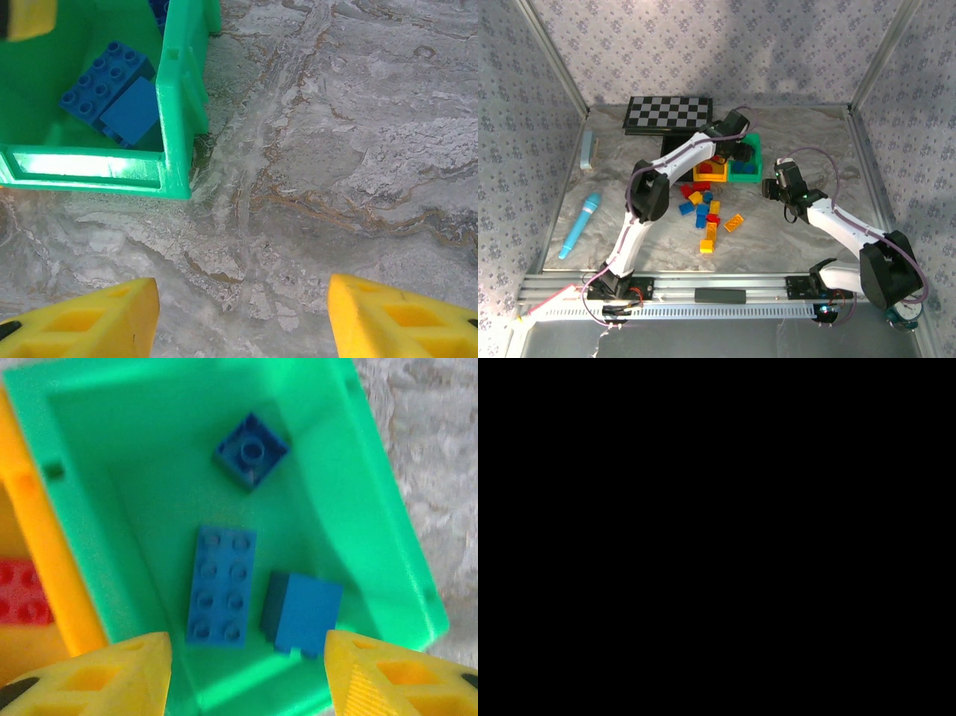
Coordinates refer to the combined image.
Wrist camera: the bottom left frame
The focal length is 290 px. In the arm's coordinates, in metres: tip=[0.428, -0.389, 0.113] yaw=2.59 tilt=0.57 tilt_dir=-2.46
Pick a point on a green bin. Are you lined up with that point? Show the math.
Green bin: at (373, 463)
Spot straight below the gripper: (221, 613)
Offset right in the picture: about 0.052 m
Offset up in the picture: about 0.066 m
Picture right, in the arm's axes = (cos(yaw), sin(yaw)) = (cos(2.59), sin(2.59)) = (-0.852, 0.524)
Picture up, in the arm's axes = (-sin(yaw), cos(yaw)) = (-0.524, -0.852)
Move = offset right * picture right + offset up * picture up = 0.052 * (-0.852, 0.524) + 0.066 * (-0.524, -0.852) = (-0.079, -0.029) m
Target = tip + move = (0.428, -0.389) + (-0.079, -0.029) = (0.349, -0.418) m
Length of the move = sqrt((-0.079)^2 + (-0.029)^2) = 0.084 m
Lined up (within 0.02 m)? 0.084 >= 0.02, so no
